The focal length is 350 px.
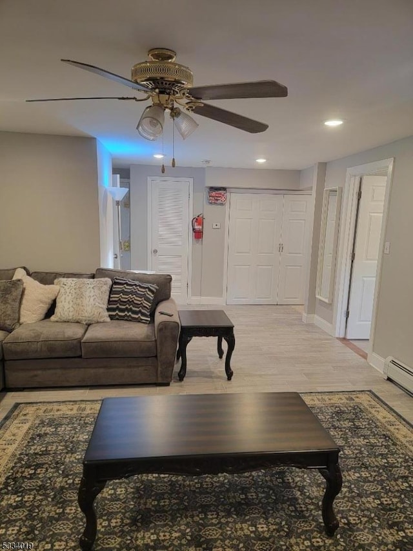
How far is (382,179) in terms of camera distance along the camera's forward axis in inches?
172

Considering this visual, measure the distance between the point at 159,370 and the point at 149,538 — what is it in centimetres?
152

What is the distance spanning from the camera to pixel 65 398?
295 centimetres

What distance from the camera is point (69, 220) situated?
396cm

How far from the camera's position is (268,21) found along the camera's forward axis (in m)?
1.41

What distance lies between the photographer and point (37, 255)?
13.1 feet

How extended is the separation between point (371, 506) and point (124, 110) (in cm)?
306

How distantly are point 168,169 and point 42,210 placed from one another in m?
2.63

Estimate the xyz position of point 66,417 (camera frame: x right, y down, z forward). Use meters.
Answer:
(-1.06, 1.08, 2.66)

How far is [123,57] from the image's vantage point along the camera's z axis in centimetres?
179

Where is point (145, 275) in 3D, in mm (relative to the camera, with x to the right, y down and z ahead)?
(-670, -4, 3840)

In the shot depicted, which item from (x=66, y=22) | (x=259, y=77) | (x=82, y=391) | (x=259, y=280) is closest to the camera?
(x=66, y=22)

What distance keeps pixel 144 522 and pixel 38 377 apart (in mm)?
1746

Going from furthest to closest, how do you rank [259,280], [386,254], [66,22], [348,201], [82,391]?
1. [259,280]
2. [348,201]
3. [386,254]
4. [82,391]
5. [66,22]

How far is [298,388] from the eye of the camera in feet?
10.7

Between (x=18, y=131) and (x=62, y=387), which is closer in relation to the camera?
(x=62, y=387)

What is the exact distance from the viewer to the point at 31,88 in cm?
229

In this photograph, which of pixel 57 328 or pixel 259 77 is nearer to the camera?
pixel 259 77

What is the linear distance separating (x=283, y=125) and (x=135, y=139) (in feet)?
5.38

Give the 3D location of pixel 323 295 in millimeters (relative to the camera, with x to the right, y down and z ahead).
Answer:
(1703, 286, 5086)

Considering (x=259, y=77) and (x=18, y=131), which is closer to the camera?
(x=259, y=77)

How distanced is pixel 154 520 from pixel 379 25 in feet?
8.16

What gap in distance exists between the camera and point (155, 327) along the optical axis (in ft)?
10.4
